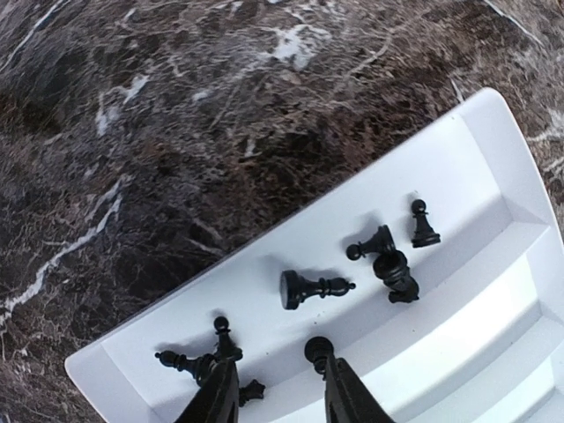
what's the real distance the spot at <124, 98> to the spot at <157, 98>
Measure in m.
I get 0.022 m.
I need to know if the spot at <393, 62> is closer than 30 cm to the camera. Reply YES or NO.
YES
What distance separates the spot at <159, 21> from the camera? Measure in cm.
It's about 14.9 cm away.
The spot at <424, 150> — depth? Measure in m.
0.144 m, roughly.
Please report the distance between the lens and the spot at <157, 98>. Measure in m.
Roughly 0.151 m from the viewpoint.
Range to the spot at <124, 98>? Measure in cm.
It's about 15.2 cm away.
